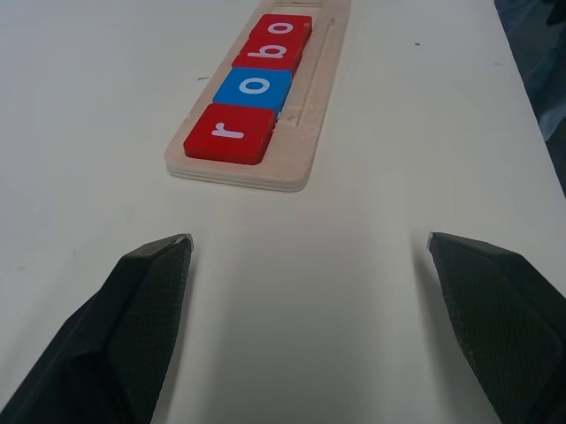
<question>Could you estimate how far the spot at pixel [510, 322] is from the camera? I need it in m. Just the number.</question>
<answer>0.068</answer>
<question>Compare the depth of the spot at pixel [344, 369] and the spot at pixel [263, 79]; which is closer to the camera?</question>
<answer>spot at pixel [344, 369]</answer>
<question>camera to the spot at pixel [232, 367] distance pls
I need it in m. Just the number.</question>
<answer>0.096</answer>
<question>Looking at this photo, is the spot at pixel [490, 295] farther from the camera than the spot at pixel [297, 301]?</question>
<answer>No.</answer>
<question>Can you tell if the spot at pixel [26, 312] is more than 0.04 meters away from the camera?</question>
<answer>Yes.</answer>
